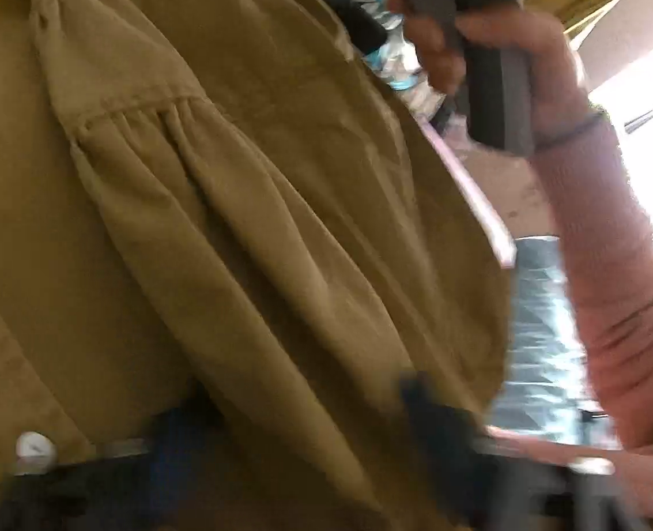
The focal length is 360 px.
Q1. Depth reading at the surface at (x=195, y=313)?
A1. 9.0 centimeters

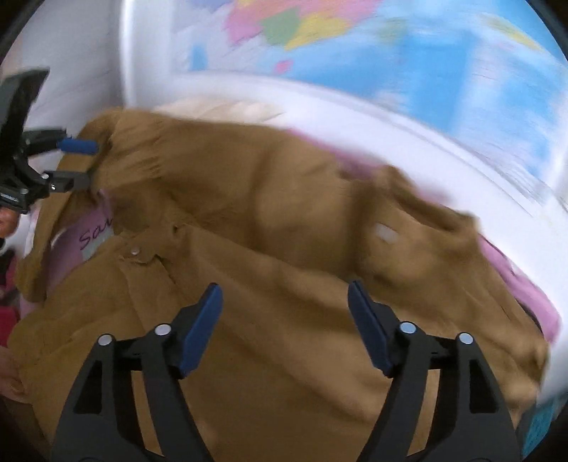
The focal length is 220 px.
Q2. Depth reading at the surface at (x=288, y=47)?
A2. 24.1 centimeters

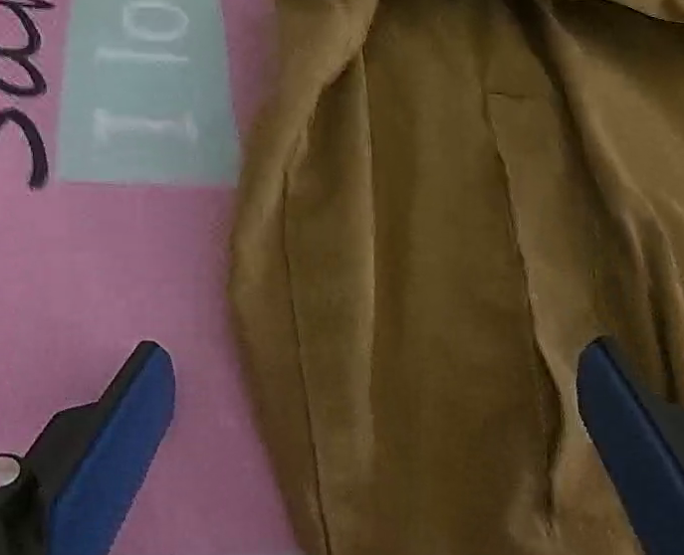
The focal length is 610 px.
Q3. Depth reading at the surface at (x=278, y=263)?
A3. 14.1 centimeters

